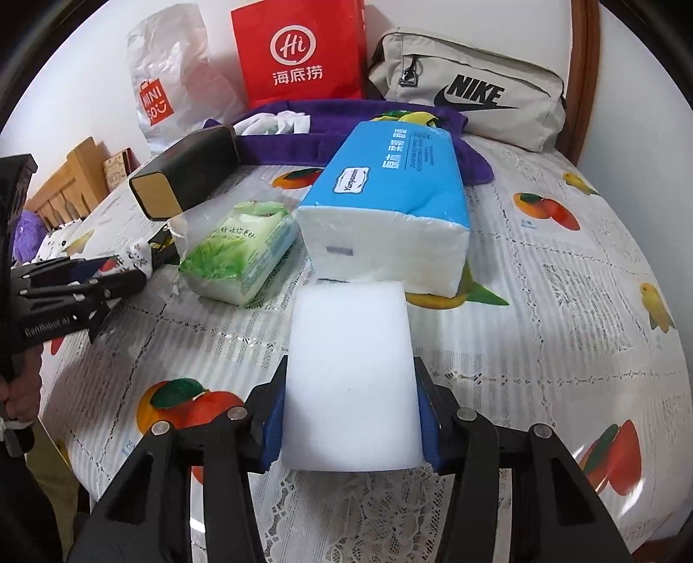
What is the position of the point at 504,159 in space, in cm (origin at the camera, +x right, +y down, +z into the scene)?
(20.9, -18.7, 28.9)

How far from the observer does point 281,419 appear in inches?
3.31

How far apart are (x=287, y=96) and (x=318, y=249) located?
438 millimetres

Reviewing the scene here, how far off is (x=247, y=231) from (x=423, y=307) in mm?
123

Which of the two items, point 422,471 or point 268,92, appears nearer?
point 422,471

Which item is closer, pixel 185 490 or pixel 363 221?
pixel 185 490

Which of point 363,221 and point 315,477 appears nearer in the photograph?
point 315,477

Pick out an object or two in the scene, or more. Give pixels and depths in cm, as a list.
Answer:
- smaller green-printed tissue packet (236, 253): 15.3 cm
- white rectangular sponge block (351, 381): 9.2 cm

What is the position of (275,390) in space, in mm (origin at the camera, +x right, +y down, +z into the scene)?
(-28, 34, 88)

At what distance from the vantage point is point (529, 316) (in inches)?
5.51

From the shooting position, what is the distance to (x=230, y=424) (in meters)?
0.067

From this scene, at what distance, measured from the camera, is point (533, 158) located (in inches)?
12.14

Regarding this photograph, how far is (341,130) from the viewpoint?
0.341m

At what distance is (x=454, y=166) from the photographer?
14.5cm

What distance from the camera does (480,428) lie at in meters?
0.065

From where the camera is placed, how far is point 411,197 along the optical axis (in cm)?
12.3

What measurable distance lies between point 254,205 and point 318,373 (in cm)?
14.2

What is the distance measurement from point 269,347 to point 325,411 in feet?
0.210
